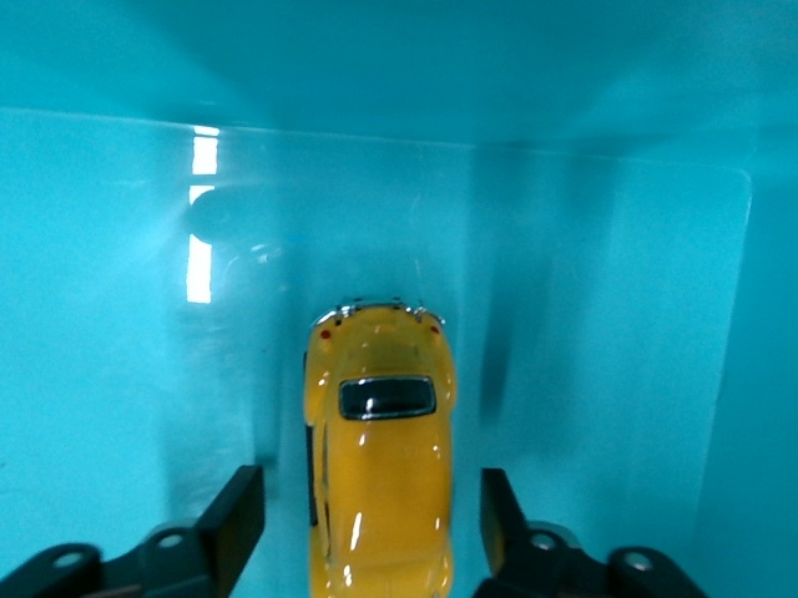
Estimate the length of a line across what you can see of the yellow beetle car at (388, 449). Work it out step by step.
Actual size: about 4.0 cm
Opposite edges: (308, 449), (450, 449)
Apparent size = 450 - 308 = 142 px
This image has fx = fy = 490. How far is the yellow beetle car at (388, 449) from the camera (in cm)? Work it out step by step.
Distance from the camera = focal length * actual size / apparent size = 490 * 4.0 / 142 = 13.8 cm
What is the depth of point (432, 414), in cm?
12.8
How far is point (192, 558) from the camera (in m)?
0.103
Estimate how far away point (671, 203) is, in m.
0.169
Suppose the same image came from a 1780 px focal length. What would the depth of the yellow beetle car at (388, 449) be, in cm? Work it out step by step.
Distance from the camera = focal length * actual size / apparent size = 1780 * 4.0 / 142 = 50.1 cm
